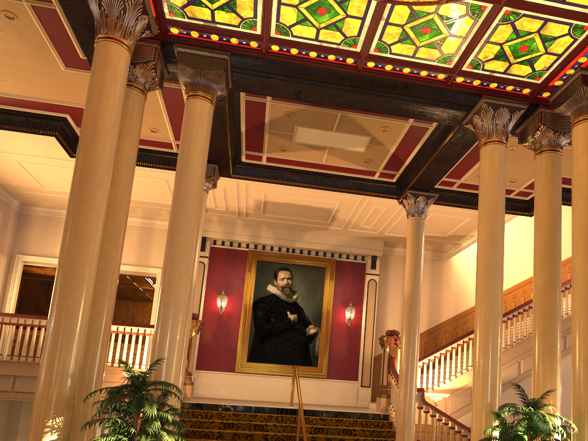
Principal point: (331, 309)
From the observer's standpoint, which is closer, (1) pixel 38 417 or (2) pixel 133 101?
(1) pixel 38 417

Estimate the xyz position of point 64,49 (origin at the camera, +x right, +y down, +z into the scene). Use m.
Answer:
(-3.68, -3.50, 6.72)

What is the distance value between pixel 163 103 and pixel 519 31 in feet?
17.2

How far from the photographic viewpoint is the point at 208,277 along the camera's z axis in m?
13.9

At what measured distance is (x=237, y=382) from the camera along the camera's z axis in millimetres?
13553

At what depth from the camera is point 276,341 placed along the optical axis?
13899 millimetres

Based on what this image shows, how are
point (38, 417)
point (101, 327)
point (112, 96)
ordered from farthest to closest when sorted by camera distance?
1. point (101, 327)
2. point (112, 96)
3. point (38, 417)

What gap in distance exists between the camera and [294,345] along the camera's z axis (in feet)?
45.8

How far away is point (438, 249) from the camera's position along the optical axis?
1502cm

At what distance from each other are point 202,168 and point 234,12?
5.95 feet

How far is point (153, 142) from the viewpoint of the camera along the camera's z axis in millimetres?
9188

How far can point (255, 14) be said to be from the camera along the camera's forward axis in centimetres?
583

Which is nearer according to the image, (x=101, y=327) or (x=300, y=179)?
(x=101, y=327)

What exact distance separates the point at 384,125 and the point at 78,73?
182 inches

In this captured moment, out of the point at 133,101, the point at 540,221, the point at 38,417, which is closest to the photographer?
the point at 38,417

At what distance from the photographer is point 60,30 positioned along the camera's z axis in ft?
20.9

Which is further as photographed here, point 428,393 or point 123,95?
point 428,393

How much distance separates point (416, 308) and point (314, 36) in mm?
5128

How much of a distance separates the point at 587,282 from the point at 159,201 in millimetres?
10247

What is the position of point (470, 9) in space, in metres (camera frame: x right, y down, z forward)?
(1.48, -3.33, 5.55)

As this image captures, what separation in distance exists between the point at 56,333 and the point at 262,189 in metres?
7.33

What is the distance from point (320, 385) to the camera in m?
13.9

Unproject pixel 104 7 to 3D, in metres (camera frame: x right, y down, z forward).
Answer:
(-2.41, -3.12, 5.16)
